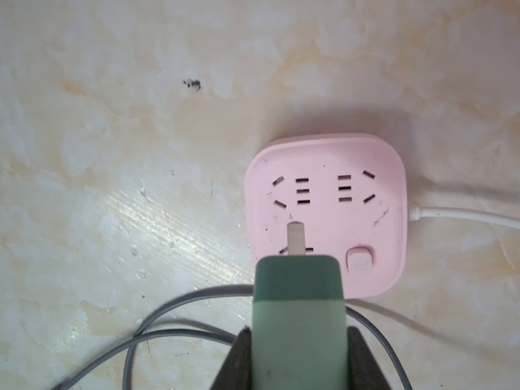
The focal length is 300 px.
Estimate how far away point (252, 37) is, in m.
0.185
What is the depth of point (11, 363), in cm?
25.3
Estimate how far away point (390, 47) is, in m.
0.183
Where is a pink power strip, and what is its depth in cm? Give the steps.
Position in the image: (330, 181)
Opposite edges: (247, 221), (407, 212)
Apparent size = √((407 − 247)² + (221 − 212)²) = 160 px
True size ≈ 9.6 cm
Depth = focal length × true size ÷ apparent size = 300 × 9.6 ÷ 160 = 18.0 cm
